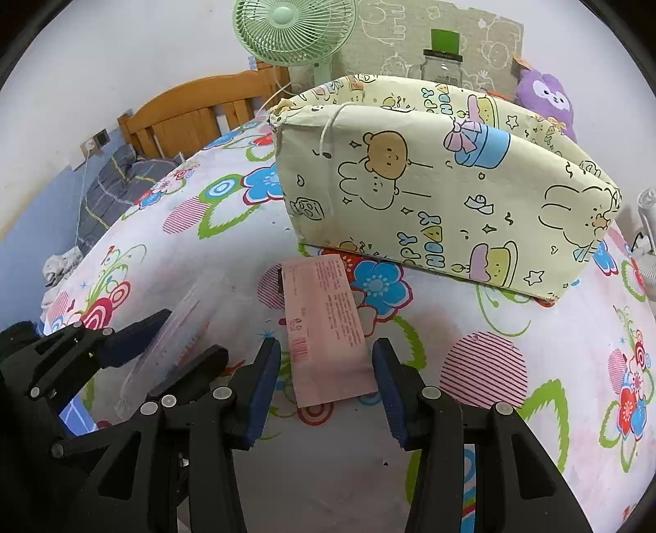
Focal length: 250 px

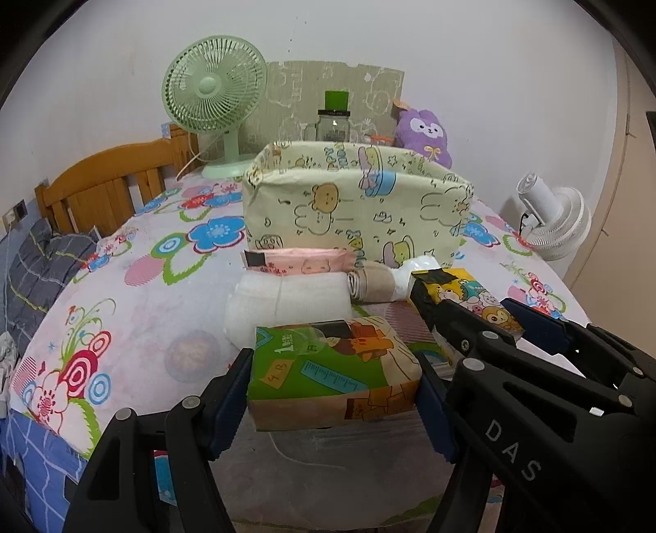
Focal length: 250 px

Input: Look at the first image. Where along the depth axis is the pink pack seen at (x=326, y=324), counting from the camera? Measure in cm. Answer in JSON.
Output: {"result_cm": 12.9}
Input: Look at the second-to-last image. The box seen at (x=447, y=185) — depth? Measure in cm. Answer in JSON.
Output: {"result_cm": 9.7}
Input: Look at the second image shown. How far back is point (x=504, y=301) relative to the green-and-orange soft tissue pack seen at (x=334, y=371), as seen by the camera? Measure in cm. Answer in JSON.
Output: {"result_cm": 3.7}
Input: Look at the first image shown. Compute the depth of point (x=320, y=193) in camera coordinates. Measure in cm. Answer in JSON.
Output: {"result_cm": 12.4}
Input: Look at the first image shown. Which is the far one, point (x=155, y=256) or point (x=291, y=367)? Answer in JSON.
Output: {"result": "point (x=155, y=256)"}
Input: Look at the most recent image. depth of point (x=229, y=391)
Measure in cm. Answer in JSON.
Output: {"result_cm": 7.7}
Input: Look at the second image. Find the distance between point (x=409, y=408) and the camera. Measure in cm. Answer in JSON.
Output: {"result_cm": 9.3}
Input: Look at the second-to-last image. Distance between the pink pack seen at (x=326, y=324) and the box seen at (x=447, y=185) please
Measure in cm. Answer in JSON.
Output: {"result_cm": 9.0}
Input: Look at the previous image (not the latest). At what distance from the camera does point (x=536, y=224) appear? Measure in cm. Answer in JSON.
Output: {"result_cm": 9.0}
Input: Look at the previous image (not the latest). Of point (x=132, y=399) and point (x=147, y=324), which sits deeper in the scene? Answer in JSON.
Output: {"result": "point (x=147, y=324)"}
